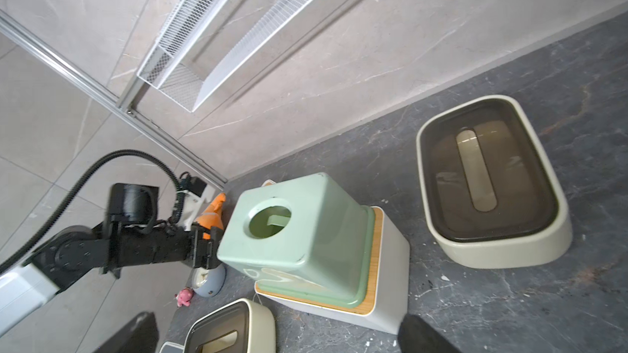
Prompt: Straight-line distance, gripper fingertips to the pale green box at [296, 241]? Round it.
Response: The gap from the gripper tips to the pale green box is around 7 in.

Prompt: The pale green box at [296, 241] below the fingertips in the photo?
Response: No.

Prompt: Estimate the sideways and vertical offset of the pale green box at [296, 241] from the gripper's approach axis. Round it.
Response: To line the gripper up with the pale green box at [296, 241] in its own frame, it should move 1 in to the right and 3 in down.

